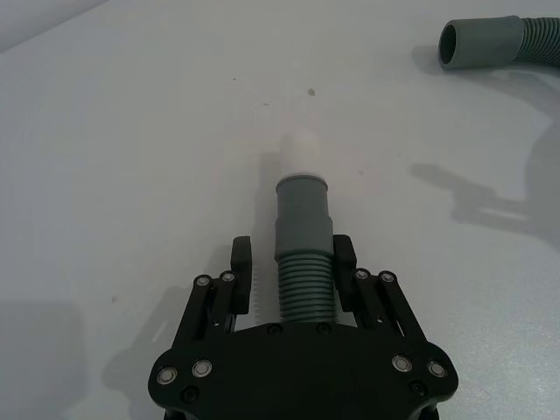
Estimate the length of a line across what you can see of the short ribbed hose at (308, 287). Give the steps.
True size: about 2.3 cm
Edges: (279, 290), (333, 286)
Apparent size = sqrt((333 - 279)^2 + (290 - 286)^2) = 54 px
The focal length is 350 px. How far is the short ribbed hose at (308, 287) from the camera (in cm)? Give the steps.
Distance from the camera = focal length * true size / apparent size = 350 * 2.3 / 54 = 14.9 cm
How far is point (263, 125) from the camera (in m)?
0.21
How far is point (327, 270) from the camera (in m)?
0.15
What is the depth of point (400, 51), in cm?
23.5
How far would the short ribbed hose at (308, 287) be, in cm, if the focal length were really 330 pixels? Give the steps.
Distance from the camera = focal length * true size / apparent size = 330 * 2.3 / 54 = 14.1 cm
